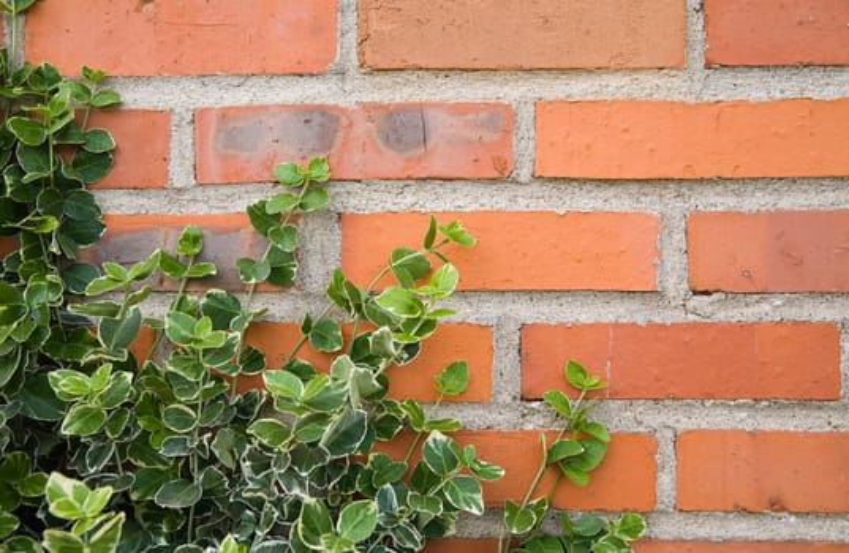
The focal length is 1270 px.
Prompt: Report the depth value at the point at (214, 342). (in mm) Reply in plain English.
Response: The camera is separated from the point at (214, 342) by 828 mm.

Prompt: Estimate depth: the point at (634, 463). (in mm) Reply in plain English.
Response: The z-distance from the camera to the point at (634, 463) is 893 mm.

Prompt: Please compute the straight-line distance between the red brick seen at (356, 141) and the point at (634, 463). (in mm) Reply in plain English.
Response: Between the red brick seen at (356, 141) and the point at (634, 463), the distance is 299 mm.

